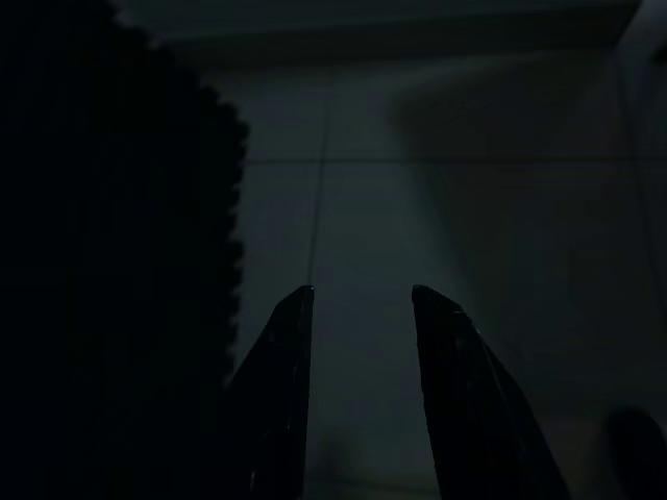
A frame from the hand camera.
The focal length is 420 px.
Operator: Depth to the point at [322, 194], please.
A) 162.6 cm
B) 84.1 cm
Robot: B)
Operator: what depth is the point at [274, 205] at
A) 84.7 cm
B) 48.2 cm
Robot: A)
Operator: Tell me the distance from the viewpoint to the point at [325, 179].
A) 192.9 cm
B) 290.7 cm
C) 85.0 cm
D) 128.1 cm
Robot: C)
Operator: What distance is there between the point at [302, 174] and the point at [383, 97]?
A) 38.8 cm
B) 62.4 cm
C) 24.2 cm
Robot: C)
